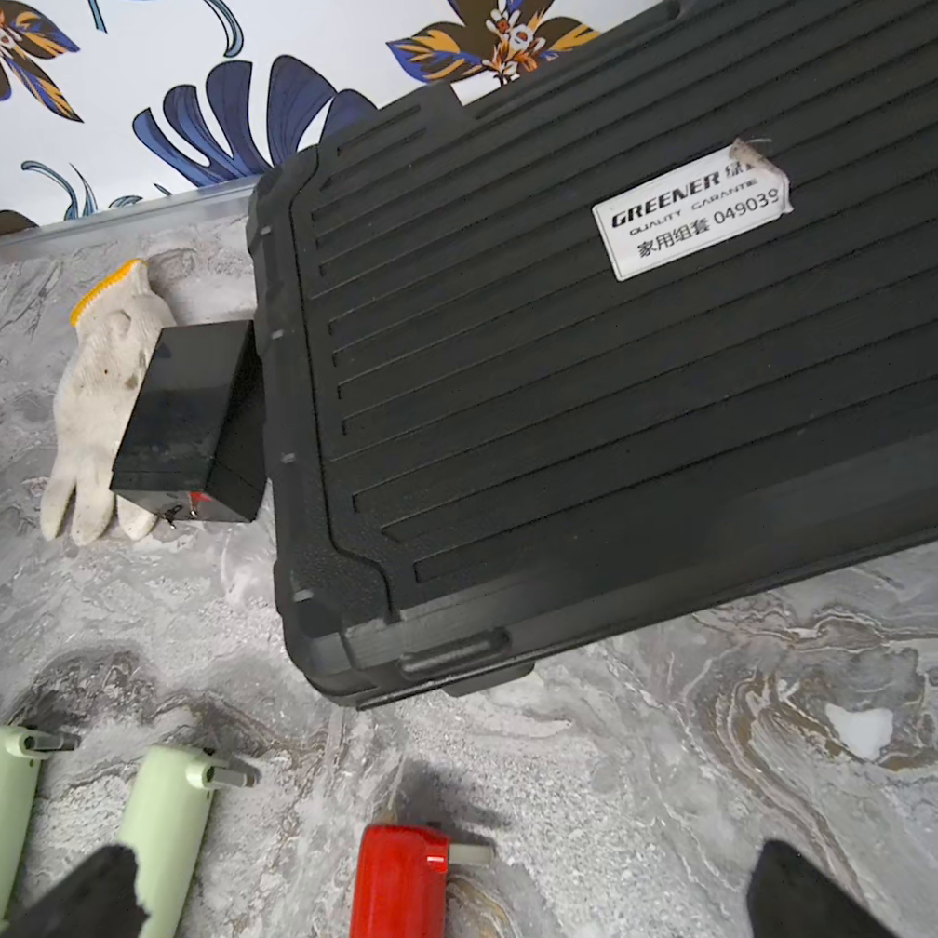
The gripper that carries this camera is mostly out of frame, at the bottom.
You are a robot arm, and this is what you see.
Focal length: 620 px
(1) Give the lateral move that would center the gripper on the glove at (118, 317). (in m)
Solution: left by 0.231 m
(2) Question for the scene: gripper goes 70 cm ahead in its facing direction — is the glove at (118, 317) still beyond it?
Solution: no
